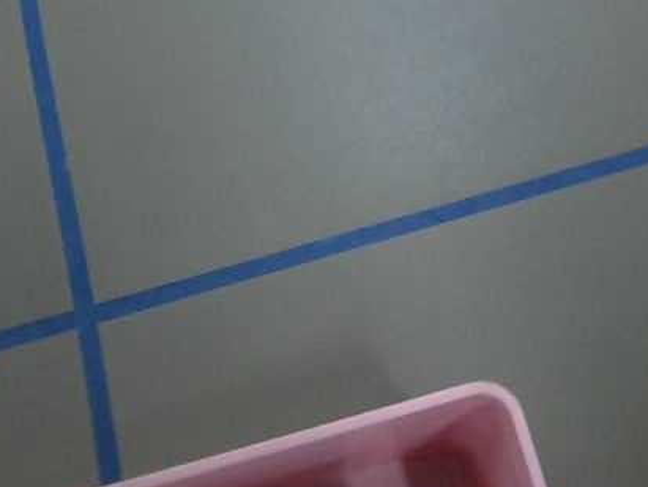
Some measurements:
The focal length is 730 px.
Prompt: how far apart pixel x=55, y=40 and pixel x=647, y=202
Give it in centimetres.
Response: 35.0

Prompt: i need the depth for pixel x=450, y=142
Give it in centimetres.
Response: 41.0

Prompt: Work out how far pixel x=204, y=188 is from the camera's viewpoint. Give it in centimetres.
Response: 40.1

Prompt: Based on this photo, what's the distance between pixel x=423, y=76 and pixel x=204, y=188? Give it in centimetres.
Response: 14.3

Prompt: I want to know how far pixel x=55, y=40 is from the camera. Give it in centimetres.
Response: 43.4

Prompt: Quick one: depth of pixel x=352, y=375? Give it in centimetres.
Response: 36.5

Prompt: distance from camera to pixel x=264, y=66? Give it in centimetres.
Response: 42.8

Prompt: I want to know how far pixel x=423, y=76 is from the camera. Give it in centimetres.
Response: 42.6

